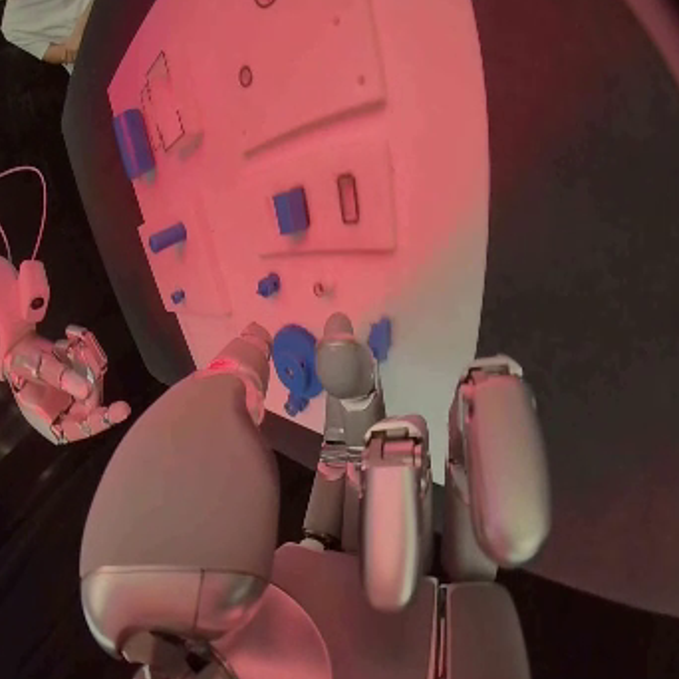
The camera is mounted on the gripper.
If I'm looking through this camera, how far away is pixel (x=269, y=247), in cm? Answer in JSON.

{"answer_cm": 20.6}

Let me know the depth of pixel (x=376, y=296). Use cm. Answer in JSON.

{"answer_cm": 18.6}

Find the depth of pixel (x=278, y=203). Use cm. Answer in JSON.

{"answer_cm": 16.1}

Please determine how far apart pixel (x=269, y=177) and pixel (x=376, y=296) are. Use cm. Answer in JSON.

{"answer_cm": 10.2}

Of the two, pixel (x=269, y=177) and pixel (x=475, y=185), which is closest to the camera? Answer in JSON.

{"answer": "pixel (x=475, y=185)"}

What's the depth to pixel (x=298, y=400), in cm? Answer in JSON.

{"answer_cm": 25.2}

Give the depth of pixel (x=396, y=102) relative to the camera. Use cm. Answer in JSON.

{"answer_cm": 12.9}

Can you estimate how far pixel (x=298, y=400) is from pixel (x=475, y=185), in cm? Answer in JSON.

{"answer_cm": 20.0}

